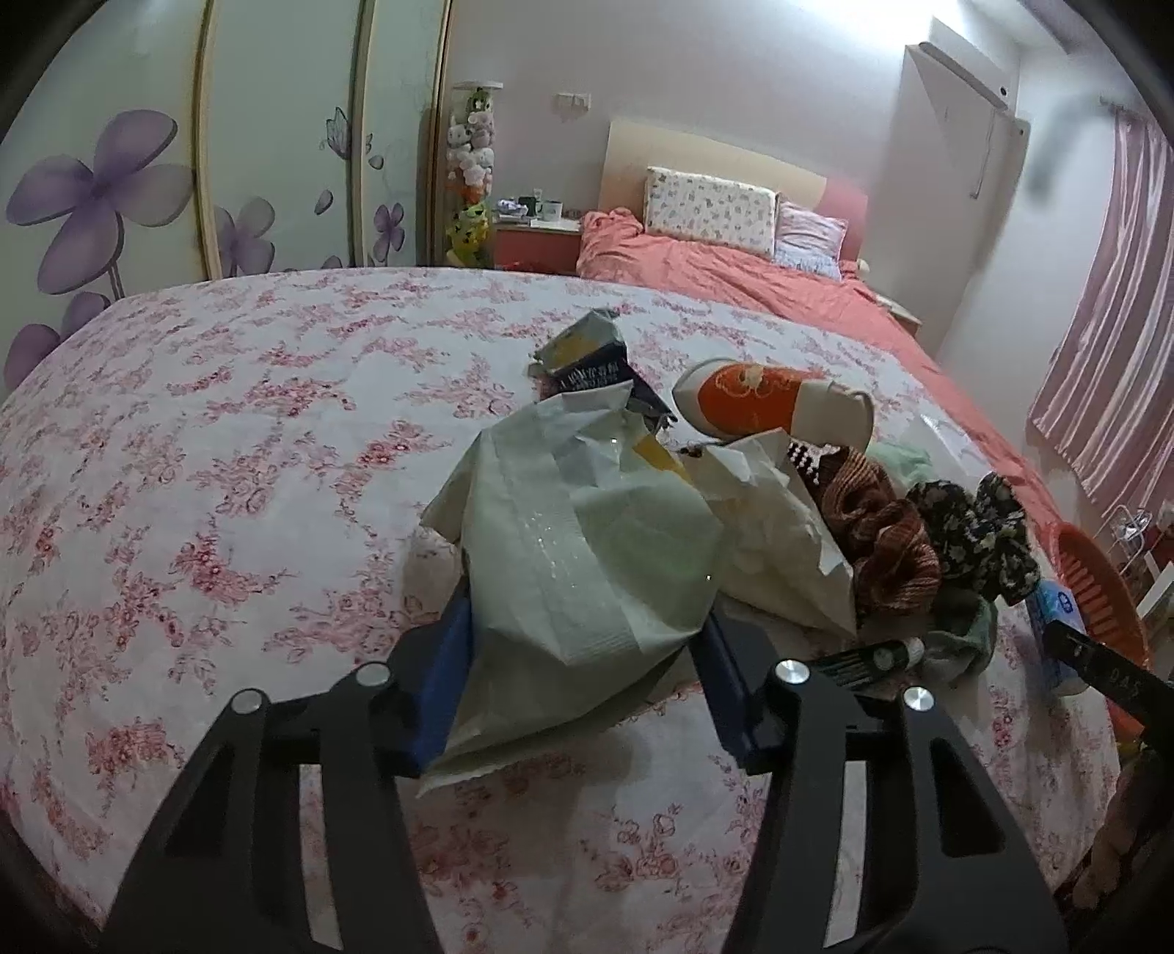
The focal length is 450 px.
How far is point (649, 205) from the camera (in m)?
1.780
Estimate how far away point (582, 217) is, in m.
1.966
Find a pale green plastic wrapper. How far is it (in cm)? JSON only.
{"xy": [601, 627], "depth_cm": 8.9}
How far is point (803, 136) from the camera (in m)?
1.655
